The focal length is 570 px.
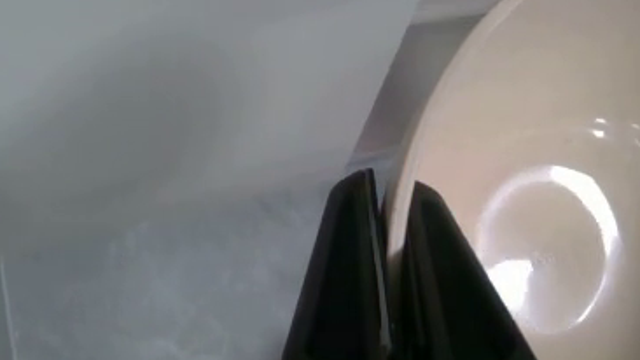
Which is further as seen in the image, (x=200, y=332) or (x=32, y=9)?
(x=200, y=332)

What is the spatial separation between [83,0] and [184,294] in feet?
1.74

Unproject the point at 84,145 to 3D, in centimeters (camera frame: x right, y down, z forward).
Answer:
(-15.1, -2.1, 37.5)

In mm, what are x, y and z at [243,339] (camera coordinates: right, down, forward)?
(-94, 200, 700)

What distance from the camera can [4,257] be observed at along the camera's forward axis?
2.281 feet

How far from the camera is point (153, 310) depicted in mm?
699

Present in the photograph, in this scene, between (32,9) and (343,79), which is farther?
(343,79)

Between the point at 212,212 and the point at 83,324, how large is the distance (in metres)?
0.20

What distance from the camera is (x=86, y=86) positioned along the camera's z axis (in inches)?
11.72

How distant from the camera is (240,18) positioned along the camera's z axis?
27.7 centimetres

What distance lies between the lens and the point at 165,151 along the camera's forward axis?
0.42 m

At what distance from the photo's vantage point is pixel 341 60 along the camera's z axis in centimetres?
35.9

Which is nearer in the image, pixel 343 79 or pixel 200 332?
pixel 343 79

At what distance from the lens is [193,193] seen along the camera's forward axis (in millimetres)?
555

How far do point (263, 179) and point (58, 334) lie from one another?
0.33 meters

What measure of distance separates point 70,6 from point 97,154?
0.587 feet

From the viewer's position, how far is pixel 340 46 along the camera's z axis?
1.113 ft

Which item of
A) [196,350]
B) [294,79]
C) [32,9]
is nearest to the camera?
[32,9]

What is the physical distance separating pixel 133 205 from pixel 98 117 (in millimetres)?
217

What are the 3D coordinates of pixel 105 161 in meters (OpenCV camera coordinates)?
(-0.152, -0.012, 0.412)

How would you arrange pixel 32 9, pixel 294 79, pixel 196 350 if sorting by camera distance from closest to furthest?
pixel 32 9, pixel 294 79, pixel 196 350

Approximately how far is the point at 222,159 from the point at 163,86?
163mm

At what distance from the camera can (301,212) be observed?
745mm
